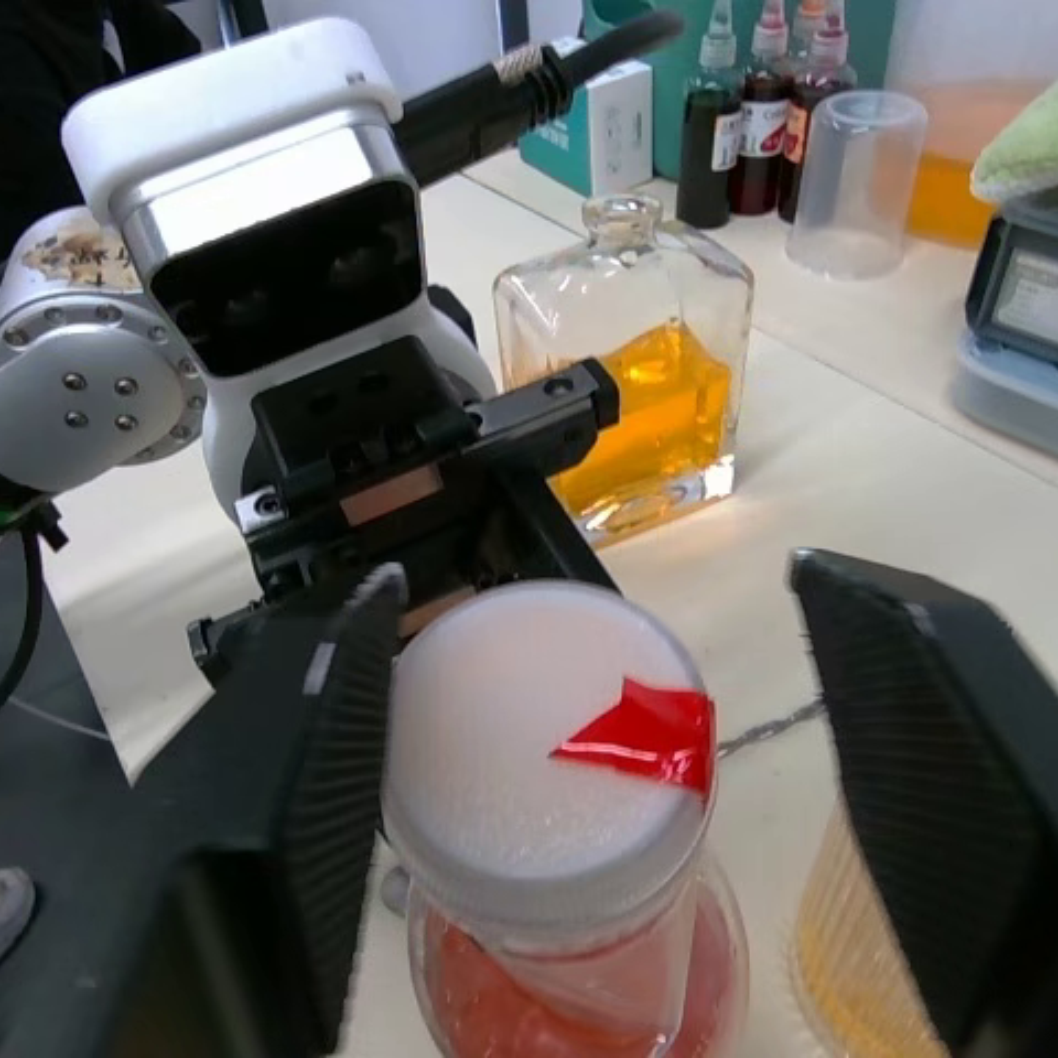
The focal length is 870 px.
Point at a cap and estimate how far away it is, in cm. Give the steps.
Location: (547, 739)
Opposite edges: (546, 583), (546, 940)
Apparent size = 940 - 583 = 357 px
Actual size ≈ 4.0 cm
Distance from the camera = focal length · actual size / apparent size = 870 · 4.0 / 357 = 9.7 cm
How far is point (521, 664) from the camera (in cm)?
10.0
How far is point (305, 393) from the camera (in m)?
0.154
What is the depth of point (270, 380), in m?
0.151
